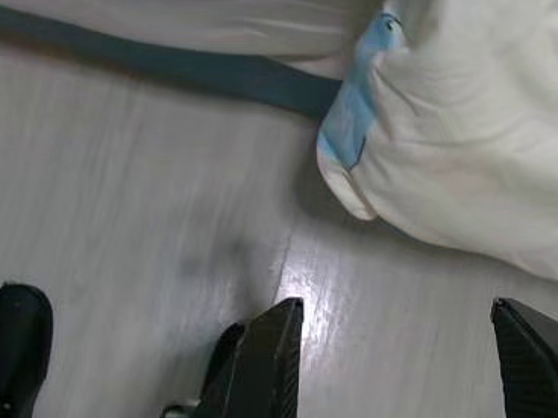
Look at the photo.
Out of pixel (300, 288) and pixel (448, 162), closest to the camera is pixel (448, 162).
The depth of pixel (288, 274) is 65 centimeters.
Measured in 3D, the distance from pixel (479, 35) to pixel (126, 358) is 50 centimeters.
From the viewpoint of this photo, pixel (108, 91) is 66 centimeters away.
